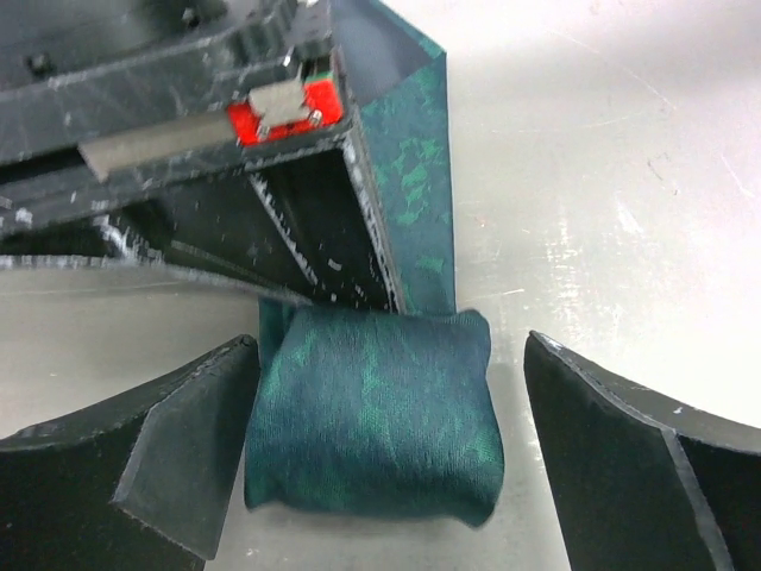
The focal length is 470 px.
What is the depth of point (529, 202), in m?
0.176
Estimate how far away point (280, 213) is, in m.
0.121
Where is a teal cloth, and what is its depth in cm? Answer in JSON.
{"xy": [373, 422], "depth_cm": 11.9}
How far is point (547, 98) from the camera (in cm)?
18.8
